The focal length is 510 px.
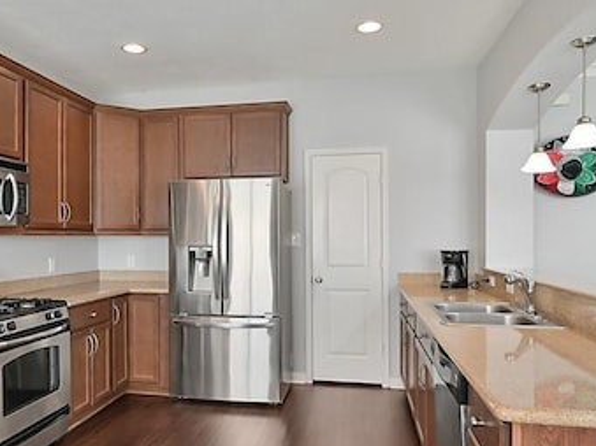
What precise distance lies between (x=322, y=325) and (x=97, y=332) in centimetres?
193

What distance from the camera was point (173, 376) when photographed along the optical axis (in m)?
3.99

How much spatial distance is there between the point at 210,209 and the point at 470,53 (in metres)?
2.32

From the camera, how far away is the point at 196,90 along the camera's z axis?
478cm

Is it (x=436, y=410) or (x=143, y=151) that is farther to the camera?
(x=143, y=151)

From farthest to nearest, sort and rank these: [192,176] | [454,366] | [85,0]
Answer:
[192,176]
[85,0]
[454,366]

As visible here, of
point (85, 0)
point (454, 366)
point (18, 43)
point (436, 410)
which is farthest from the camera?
point (18, 43)

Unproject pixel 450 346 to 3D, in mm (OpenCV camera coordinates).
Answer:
(596, 495, 2054)

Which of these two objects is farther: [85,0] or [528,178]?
[528,178]

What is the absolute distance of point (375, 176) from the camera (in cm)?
455

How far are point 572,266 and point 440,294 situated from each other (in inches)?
46.7

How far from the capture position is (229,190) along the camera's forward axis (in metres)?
3.98

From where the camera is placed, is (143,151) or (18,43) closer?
(18,43)

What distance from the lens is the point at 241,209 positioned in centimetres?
396

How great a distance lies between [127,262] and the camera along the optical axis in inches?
188

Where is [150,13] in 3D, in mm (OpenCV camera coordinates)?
(-918, -1285, 3112)

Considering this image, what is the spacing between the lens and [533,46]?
2.83 m

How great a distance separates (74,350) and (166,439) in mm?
882

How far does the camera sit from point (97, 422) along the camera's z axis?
348 cm

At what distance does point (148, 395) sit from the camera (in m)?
4.09

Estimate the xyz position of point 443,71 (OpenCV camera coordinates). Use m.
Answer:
(1.21, -1.27, 4.50)

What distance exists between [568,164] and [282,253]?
7.62ft

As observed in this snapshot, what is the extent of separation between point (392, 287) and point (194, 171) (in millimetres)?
2011
